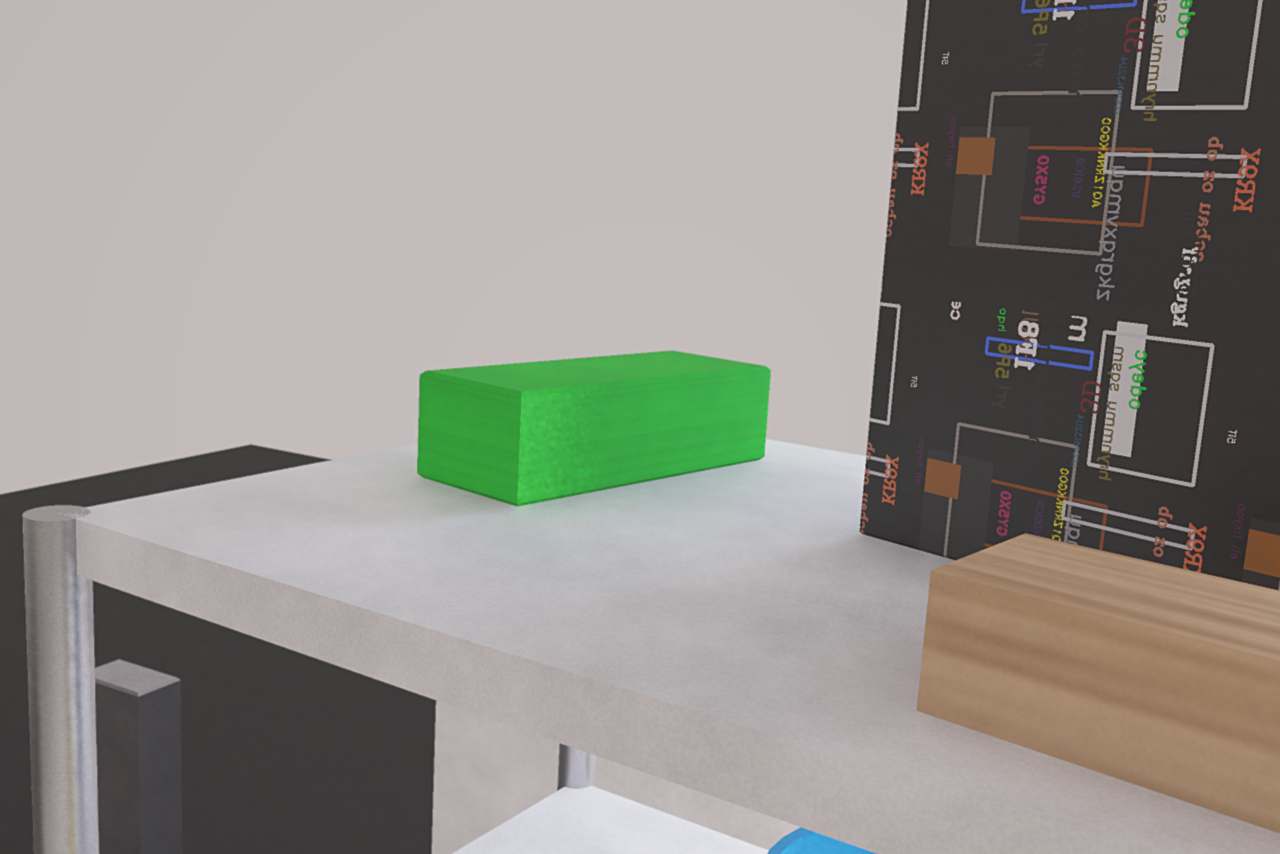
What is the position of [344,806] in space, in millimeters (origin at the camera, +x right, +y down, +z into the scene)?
(-662, 850, 2869)

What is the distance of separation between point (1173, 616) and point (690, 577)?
4.53 inches

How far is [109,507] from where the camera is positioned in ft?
1.045

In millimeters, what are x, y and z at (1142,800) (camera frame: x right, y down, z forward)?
(75, 56, 191)

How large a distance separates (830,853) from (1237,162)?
188 millimetres

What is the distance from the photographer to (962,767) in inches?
7.82

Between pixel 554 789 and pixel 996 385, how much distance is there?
2.343 feet

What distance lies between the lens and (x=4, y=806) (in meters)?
2.784

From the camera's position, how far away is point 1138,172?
272mm

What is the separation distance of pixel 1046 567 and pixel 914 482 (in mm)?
99

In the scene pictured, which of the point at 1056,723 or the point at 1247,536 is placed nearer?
the point at 1056,723

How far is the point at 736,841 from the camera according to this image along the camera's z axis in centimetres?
48.3

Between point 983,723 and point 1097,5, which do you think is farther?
point 1097,5

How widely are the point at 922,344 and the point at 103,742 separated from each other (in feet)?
6.097

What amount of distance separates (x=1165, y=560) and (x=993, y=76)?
4.54 inches

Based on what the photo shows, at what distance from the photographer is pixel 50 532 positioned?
304 millimetres

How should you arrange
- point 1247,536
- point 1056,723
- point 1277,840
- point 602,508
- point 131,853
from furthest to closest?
1. point 131,853
2. point 602,508
3. point 1247,536
4. point 1056,723
5. point 1277,840

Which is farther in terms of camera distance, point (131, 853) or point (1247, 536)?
point (131, 853)

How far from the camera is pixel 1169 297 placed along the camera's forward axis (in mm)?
270

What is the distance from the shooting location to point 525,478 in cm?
34.0

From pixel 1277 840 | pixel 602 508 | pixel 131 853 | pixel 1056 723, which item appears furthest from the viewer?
pixel 131 853

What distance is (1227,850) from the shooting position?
0.581 feet

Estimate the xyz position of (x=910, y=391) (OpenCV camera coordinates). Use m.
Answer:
(0.067, -0.009, 0.318)
